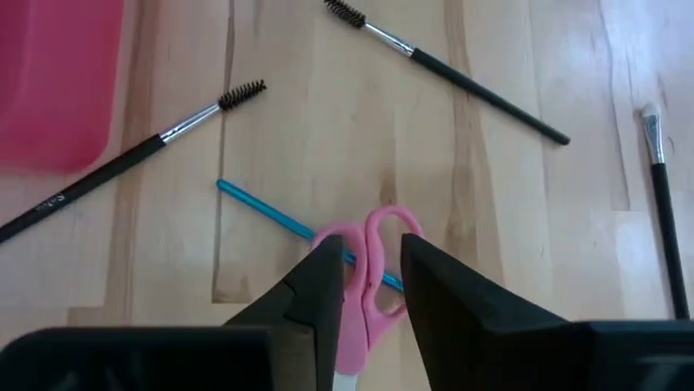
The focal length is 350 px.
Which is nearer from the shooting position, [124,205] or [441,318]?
[441,318]

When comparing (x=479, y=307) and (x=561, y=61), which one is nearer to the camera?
(x=479, y=307)

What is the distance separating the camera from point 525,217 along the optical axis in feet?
0.644

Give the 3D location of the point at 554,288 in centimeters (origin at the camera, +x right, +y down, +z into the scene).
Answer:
(11.5, 5.2, 19.3)

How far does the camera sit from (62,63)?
164 mm

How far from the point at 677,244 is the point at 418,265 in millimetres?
216

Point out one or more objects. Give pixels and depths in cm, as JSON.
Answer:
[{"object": "brush", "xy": [662, 206], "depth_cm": 21.2}, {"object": "scissors", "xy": [363, 299], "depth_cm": 16.5}]

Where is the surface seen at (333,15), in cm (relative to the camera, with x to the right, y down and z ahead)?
(-0.6, -9.7, 19.4)

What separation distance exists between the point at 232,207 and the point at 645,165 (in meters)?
0.245

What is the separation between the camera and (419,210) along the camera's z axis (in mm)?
186

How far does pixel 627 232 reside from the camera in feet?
0.678

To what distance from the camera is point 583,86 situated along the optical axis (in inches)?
8.57

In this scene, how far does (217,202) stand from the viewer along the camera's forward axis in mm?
168

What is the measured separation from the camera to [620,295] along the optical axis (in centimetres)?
19.9

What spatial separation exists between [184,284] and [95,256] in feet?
0.130

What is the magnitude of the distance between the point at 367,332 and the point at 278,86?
0.129m

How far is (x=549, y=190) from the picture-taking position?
0.202 meters

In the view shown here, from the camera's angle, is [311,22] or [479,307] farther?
[311,22]
